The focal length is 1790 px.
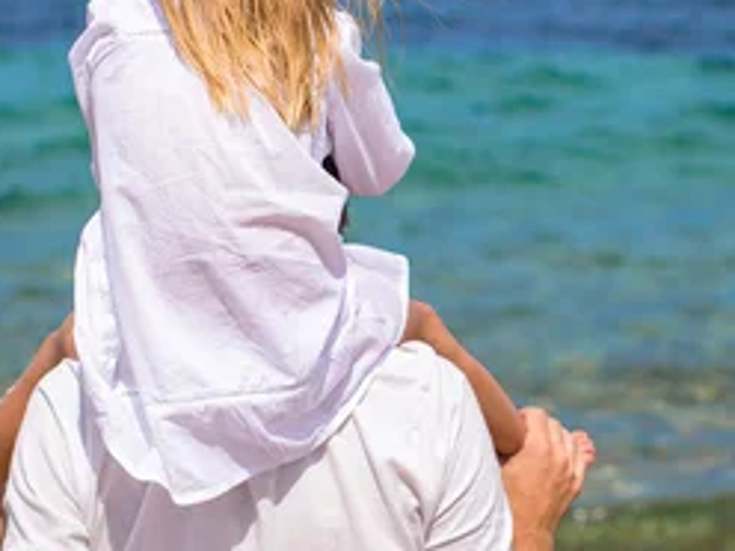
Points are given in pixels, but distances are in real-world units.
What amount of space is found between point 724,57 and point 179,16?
51.0 ft

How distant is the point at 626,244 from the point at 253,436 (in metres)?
8.13

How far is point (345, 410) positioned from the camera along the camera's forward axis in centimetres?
173

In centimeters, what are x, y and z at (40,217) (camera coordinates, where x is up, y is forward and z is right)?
(33, 1033, -187)

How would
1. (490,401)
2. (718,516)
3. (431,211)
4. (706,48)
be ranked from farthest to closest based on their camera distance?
(706,48) > (431,211) > (718,516) > (490,401)

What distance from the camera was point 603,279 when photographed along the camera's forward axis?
8.88m

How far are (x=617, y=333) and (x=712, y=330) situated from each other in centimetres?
43

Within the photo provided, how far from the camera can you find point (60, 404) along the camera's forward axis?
1770 mm

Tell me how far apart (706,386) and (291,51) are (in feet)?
18.8

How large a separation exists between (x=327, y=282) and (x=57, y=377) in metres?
0.31

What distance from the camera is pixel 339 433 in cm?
174

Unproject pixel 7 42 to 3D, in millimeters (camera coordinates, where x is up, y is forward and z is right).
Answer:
(2267, 17685, -3508)

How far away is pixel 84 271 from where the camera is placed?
1.78m

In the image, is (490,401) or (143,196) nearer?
(143,196)

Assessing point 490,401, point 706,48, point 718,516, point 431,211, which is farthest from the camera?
point 706,48

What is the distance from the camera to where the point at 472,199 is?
35.6 feet

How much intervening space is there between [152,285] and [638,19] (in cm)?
1777

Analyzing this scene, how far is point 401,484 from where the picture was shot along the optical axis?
1.76 m

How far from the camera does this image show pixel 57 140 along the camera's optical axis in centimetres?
1269

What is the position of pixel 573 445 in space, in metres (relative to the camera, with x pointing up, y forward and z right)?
(-0.21, 2.17, 0.25)

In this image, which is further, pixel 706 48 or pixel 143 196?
pixel 706 48

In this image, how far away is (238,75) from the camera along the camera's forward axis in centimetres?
164

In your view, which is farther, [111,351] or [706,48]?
[706,48]
